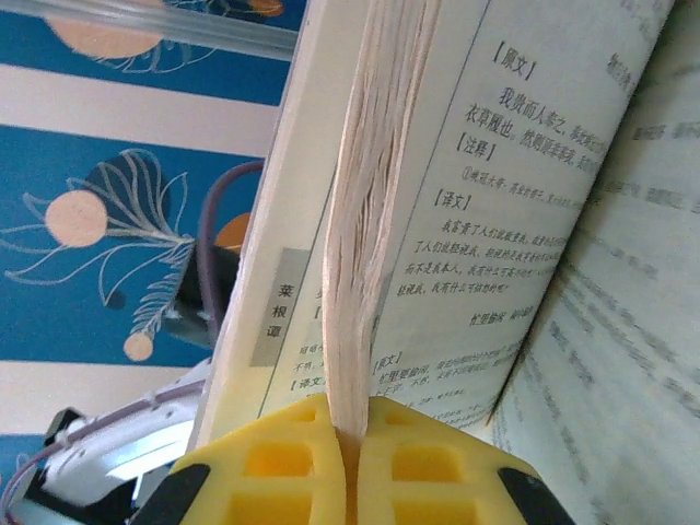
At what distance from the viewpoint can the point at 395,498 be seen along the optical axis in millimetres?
57

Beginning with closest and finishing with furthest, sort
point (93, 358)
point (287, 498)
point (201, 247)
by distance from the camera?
1. point (287, 498)
2. point (201, 247)
3. point (93, 358)

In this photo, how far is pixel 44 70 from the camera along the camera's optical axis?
769mm

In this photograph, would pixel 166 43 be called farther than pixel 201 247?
Yes

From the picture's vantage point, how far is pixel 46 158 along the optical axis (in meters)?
0.764

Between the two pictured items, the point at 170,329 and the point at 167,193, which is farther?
the point at 167,193

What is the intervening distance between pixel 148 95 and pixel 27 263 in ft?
1.218

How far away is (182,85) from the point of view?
82.1 centimetres

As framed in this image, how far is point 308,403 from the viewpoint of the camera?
86 millimetres

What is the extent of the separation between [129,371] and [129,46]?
0.605 m

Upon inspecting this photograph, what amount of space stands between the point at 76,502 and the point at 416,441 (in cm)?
42.8

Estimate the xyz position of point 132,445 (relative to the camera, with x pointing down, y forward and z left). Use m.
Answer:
(0.150, 0.349, 0.176)

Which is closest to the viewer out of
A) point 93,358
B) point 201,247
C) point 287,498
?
point 287,498

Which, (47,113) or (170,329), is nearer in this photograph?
(170,329)

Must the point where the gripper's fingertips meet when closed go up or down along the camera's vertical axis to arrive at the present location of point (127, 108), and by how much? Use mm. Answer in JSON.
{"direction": "up", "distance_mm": 321}

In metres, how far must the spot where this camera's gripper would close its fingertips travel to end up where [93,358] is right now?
0.817

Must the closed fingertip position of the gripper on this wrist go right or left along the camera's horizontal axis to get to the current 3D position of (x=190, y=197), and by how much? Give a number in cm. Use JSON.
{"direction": "left", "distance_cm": 29.9}

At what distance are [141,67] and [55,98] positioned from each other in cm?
16.2

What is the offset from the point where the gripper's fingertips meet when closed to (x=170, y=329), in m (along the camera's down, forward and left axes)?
(0.014, 0.208, 0.127)

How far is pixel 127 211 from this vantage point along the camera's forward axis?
78.7 cm

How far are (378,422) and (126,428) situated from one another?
0.354 meters

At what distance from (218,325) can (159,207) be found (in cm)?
60.1

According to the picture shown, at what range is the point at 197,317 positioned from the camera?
0.935 feet

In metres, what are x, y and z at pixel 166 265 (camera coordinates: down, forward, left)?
(0.005, 0.795, 0.336)

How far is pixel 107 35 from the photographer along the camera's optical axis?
794 millimetres

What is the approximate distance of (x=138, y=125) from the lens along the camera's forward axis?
80.0 centimetres

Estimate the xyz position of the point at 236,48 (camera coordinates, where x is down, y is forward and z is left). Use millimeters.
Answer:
(-423, 845, 220)
